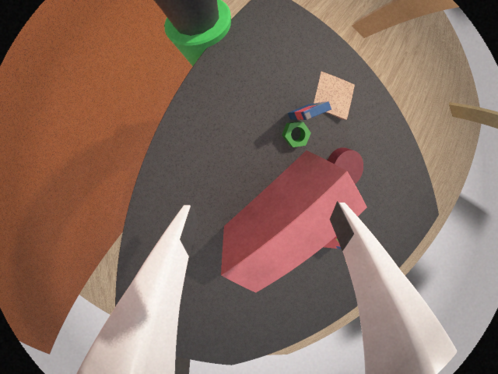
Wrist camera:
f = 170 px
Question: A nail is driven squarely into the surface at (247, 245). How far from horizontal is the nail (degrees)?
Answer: 0 deg.

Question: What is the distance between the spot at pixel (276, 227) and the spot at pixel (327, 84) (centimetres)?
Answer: 21 cm.

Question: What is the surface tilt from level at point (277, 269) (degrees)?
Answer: 0 deg.

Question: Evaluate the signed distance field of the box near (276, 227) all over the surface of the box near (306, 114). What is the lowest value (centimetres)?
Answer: 5 cm.

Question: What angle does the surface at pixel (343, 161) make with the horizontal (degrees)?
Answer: 0 deg.

